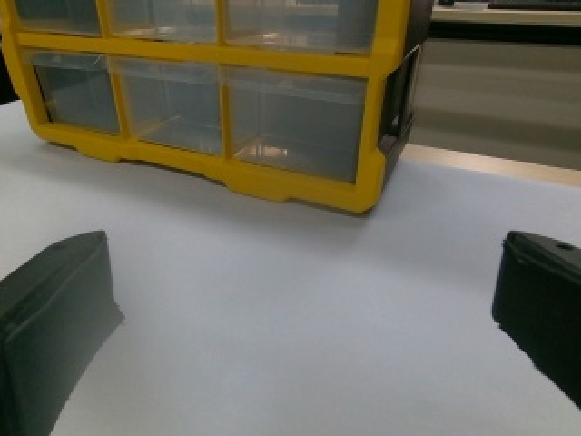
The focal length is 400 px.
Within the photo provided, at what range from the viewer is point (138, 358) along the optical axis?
0.656 ft

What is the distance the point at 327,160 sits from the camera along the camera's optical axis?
31.8 cm

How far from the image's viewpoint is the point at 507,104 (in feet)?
4.109

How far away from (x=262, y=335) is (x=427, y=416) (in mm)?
88

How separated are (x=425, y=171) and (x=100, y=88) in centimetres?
32.9

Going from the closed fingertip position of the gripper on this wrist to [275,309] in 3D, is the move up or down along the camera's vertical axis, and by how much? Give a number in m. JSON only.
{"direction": "down", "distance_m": 0.048}

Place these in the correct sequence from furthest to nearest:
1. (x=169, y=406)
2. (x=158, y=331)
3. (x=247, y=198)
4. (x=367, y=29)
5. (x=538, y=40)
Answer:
(x=538, y=40) > (x=247, y=198) > (x=367, y=29) > (x=158, y=331) > (x=169, y=406)

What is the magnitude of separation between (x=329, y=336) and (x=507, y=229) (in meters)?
0.181

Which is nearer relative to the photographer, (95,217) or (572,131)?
(95,217)

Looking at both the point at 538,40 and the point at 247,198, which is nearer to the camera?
the point at 247,198

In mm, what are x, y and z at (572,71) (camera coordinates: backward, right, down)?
(-1151, 790, -411)

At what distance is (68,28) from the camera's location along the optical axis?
1.183 ft

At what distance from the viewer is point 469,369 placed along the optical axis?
0.665 feet

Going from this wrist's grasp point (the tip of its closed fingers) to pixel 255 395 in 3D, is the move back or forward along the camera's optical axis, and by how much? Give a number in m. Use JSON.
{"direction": "forward", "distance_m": 0.073}

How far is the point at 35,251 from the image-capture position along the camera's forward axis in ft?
0.882

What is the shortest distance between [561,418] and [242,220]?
0.223m

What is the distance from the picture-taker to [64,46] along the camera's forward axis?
358mm

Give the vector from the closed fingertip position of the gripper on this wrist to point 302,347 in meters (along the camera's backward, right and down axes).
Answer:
(-0.097, 0.004, 0.062)

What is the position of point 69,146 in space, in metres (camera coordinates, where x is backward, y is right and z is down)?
(-0.433, -0.251, -0.082)

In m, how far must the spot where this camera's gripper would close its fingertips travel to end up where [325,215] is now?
0.211

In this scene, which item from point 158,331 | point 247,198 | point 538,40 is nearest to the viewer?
point 158,331

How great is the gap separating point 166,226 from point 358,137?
162mm

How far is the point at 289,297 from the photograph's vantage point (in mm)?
242

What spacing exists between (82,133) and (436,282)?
36.7 cm

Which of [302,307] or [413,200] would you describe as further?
[413,200]

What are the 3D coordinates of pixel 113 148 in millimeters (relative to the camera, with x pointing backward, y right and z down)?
(-387, -179, -70)

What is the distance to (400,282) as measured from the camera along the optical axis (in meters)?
0.256
